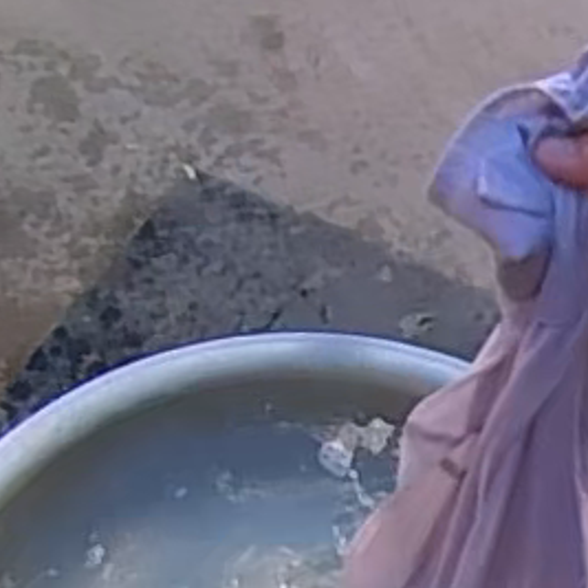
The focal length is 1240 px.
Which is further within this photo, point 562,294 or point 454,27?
point 454,27

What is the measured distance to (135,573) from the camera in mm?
986

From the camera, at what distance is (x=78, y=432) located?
1.019 metres

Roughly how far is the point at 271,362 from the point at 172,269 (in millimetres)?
293

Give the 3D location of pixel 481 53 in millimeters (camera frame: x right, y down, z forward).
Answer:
(233, -297, 1573)

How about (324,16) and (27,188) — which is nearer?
(27,188)

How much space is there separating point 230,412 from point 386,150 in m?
0.513

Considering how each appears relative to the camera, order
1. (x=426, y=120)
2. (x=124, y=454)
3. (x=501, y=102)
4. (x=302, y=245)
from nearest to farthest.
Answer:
(x=501, y=102) → (x=124, y=454) → (x=302, y=245) → (x=426, y=120)

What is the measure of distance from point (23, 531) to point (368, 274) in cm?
50.9

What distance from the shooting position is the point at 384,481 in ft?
3.397

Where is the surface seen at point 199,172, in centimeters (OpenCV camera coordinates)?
(-10.7, -13.5, 140.9)

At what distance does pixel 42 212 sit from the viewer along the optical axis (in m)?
1.352

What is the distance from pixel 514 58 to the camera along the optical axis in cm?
158.6

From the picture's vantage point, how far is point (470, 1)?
1619 mm

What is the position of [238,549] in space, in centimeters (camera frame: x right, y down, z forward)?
(-4.6, 21.2, 101.4)

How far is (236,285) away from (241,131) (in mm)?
220

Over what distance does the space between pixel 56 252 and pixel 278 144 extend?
295 millimetres

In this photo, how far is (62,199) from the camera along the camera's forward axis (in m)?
1.364

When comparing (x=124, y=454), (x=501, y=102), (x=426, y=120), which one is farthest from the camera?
(x=426, y=120)

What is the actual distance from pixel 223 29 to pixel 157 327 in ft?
1.479

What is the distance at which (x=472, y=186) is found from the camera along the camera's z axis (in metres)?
0.431

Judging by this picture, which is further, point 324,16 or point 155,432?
point 324,16

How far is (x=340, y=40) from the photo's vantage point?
61.05 inches
